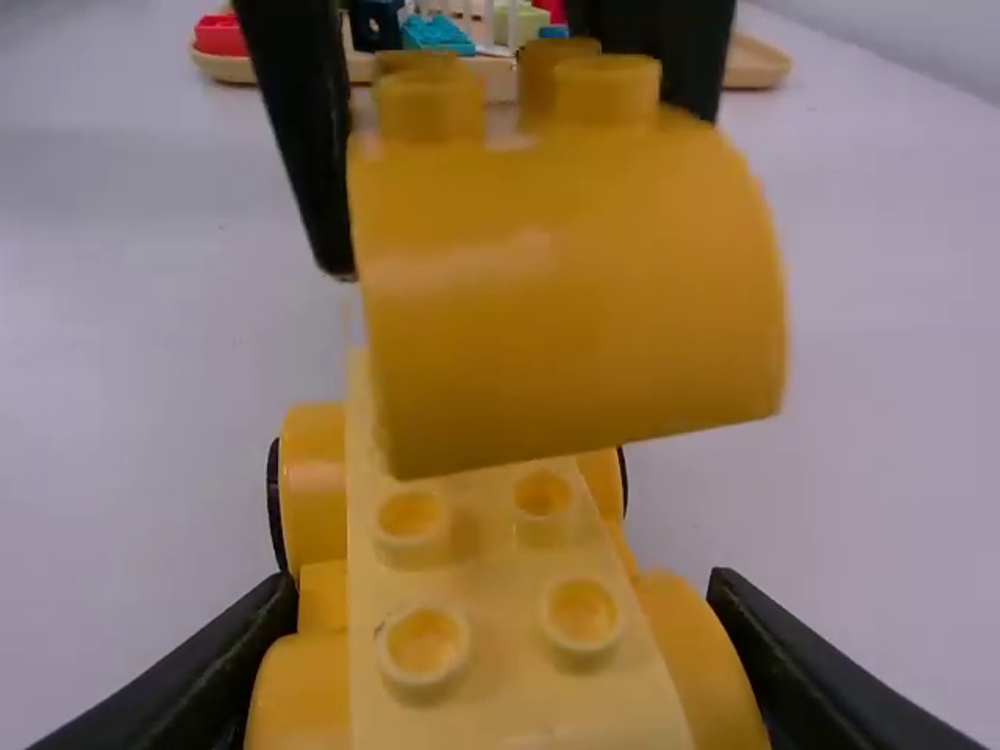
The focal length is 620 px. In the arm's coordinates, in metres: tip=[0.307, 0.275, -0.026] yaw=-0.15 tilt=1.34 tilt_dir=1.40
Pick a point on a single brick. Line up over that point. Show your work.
Single brick: at (564, 296)
Going straight down, the gripper lands at: (506, 606)
Error right in the image ≈ 0.001 m
Error up in the image ≈ -0.010 m, ignoring height (the point only appears above the landing spot because of the viewpoint)
Image right, in the arm's axes = (cos(yaw), sin(yaw)) = (cos(-0.15), sin(-0.15)) = (0.989, -0.149)
Image up, in the arm's axes = (-sin(yaw), cos(yaw)) = (0.149, 0.989)
Move = error right * image right + error up * image up = 0.001 * (0.989, -0.149) + (-0.010) * (0.149, 0.989) = (-0.001, -0.010) m
New position = tip + move = (0.307, 0.275) + (-0.001, -0.010) = (0.306, 0.265) m
Length of the move = sqrt((-0.001)^2 + (-0.010)^2) = 0.010 m
Lined up already (within 0.02 m)? 0.010 < 0.02, so yes
